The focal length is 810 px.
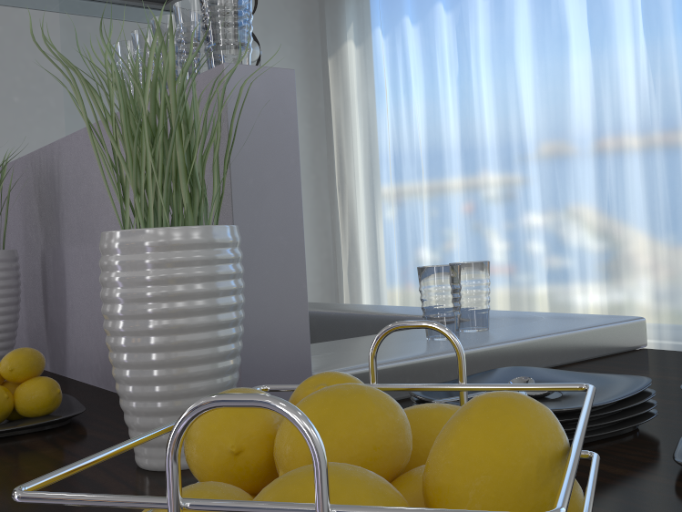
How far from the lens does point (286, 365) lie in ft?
3.33

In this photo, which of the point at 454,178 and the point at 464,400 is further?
the point at 454,178

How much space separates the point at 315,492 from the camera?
0.79 ft

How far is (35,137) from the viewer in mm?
4153

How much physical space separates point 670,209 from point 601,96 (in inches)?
26.9

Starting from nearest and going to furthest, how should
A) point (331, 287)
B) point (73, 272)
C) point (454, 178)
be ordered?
point (73, 272)
point (454, 178)
point (331, 287)

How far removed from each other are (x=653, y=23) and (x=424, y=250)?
2.06 m

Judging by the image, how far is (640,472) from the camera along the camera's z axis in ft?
2.34

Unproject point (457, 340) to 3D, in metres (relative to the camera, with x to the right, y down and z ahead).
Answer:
(0.06, 0.04, 0.43)

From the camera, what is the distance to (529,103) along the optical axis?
4.36 metres

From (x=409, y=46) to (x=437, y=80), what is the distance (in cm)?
38

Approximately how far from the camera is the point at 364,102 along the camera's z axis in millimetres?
5599

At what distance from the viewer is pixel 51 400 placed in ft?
3.55

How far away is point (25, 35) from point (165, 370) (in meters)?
3.81

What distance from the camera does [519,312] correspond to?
1655 mm

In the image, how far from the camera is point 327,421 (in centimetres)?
33

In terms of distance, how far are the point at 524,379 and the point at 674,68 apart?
3.22 meters

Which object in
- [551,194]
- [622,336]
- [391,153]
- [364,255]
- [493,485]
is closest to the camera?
[493,485]

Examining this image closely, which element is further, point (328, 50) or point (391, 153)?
point (328, 50)

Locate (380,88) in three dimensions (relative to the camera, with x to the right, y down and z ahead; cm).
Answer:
(27, -115, 553)

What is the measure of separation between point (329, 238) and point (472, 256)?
5.37 feet

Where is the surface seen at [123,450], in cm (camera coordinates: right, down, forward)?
(-9, 8, 34)

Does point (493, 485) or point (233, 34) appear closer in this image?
point (493, 485)
